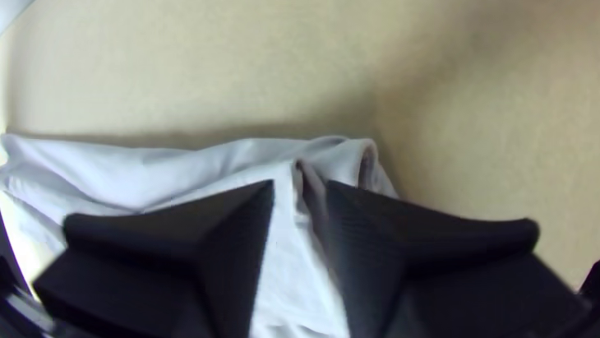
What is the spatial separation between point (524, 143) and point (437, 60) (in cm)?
7.9

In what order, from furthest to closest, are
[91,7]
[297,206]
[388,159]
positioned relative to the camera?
[91,7]
[388,159]
[297,206]

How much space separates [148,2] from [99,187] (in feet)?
0.522

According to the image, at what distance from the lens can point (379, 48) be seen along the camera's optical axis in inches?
5.63

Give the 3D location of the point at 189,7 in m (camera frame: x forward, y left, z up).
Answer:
(0.162, 0.078, 0.109)

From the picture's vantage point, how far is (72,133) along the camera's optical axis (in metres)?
0.224

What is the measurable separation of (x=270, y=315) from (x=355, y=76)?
15.7cm

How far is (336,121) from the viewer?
159mm

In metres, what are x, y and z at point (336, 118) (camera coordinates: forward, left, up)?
(0.159, -0.021, 0.028)

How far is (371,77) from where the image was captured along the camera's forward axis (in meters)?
0.148

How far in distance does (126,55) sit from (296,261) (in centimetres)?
19.9

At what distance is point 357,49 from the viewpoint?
0.146m

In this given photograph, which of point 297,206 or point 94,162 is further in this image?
point 94,162

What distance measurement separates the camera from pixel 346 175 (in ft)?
0.421

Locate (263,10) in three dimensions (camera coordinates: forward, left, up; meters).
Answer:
(0.151, 0.023, 0.096)

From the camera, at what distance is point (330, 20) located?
145 mm

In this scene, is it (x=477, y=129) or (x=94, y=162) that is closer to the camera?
(x=477, y=129)

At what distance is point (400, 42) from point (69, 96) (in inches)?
12.14

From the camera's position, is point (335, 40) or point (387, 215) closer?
point (387, 215)

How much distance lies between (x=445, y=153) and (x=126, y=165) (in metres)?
0.212

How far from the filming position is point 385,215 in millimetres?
63

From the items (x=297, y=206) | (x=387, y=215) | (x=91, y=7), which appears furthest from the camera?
(x=91, y=7)

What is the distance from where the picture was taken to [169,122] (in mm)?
187
